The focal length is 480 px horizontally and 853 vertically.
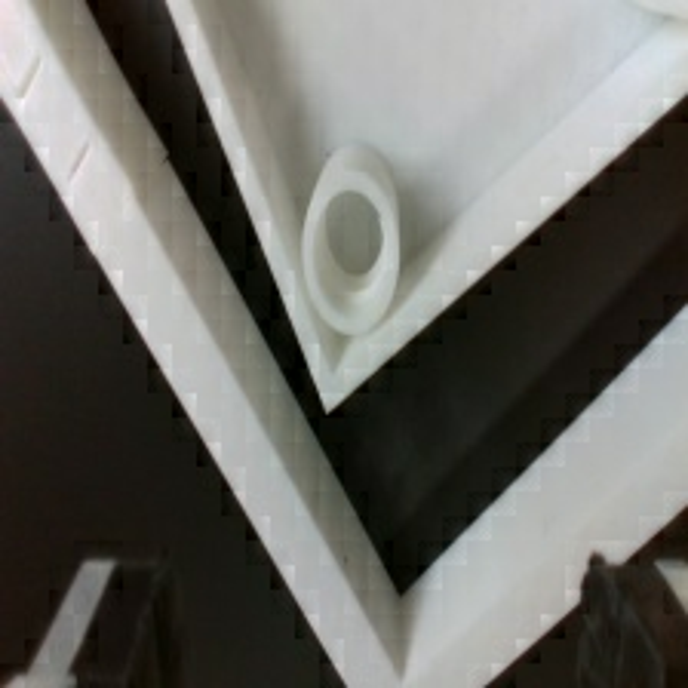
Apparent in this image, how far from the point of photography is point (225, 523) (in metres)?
0.226

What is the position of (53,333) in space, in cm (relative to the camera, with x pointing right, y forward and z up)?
(-12.5, 20.6, 0.1)

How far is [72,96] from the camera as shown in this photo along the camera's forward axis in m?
0.156

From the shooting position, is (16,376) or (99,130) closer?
(99,130)

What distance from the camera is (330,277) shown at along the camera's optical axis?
0.557 ft

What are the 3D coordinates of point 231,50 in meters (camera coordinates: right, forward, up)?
(-0.040, 0.166, 0.055)

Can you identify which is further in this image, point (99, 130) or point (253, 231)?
point (253, 231)

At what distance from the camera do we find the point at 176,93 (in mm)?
177

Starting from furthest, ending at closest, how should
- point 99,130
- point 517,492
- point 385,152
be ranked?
point 517,492 → point 385,152 → point 99,130

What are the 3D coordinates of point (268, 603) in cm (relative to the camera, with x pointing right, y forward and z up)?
(-3.9, 23.6, -7.2)

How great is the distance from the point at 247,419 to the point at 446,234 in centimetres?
8.4

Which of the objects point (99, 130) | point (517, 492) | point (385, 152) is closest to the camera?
point (99, 130)

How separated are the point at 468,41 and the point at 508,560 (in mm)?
110

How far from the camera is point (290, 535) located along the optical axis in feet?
0.630

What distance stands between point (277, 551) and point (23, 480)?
129 mm

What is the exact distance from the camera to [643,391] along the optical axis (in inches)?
7.15

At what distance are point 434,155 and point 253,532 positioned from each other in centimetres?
12.6

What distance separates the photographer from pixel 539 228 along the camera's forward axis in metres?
0.180

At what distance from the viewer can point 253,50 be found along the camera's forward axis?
0.565ft

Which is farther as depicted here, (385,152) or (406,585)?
(406,585)

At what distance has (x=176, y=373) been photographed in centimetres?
17.7

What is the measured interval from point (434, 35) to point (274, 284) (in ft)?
0.261

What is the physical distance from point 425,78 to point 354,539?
0.108m
